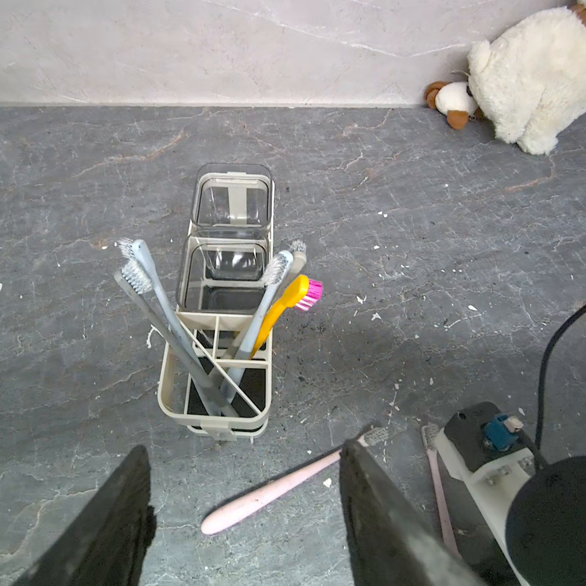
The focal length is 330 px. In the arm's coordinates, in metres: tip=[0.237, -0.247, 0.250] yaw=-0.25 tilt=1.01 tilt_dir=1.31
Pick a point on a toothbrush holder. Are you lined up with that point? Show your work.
Toothbrush holder: pixel (163, 378)
Going straight down, the gripper lands at: (240, 482)
Offset right in the picture ≈ -0.055 m
Offset up in the picture ≈ 0.059 m
Picture right, in the arm's axes = (cos(yaw), sin(yaw)) = (cos(-0.25), sin(-0.25)) = (0.969, -0.247)
Picture up, in the arm's axes = (-sin(yaw), cos(yaw)) = (0.247, 0.969)
Move = offset right × picture right + offset up × picture up = -0.055 × (0.969, -0.247) + 0.059 × (0.247, 0.969) = (-0.039, 0.071) m
Goal = tip + move = (0.237, -0.247) + (-0.039, 0.071) = (0.198, -0.176) m
Distance to move = √((-0.039)² + 0.071²) = 0.081 m
Lined up (within 0.02 m)? 0.081 ≥ 0.02, so no
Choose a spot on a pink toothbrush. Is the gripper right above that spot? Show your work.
Pink toothbrush: pixel (263, 499)
Going straight down, the gripper lands at: (240, 482)
Offset right in the picture ≈ 0.020 m
Offset up in the picture ≈ -0.011 m
Picture right, in the arm's axes = (cos(yaw), sin(yaw)) = (cos(-0.25), sin(-0.25)) = (0.969, -0.247)
Picture up, in the arm's axes = (-sin(yaw), cos(yaw)) = (0.247, 0.969)
Move = offset right × picture right + offset up × picture up = 0.020 × (0.969, -0.247) + (-0.011) × (0.247, 0.969) = (0.017, -0.016) m
Goal = tip + move = (0.237, -0.247) + (0.017, -0.016) = (0.254, -0.263) m
Distance to move = √(0.017² + (-0.016)²) = 0.023 m
Lined up (within 0.02 m)? 0.023 ≥ 0.02, so no
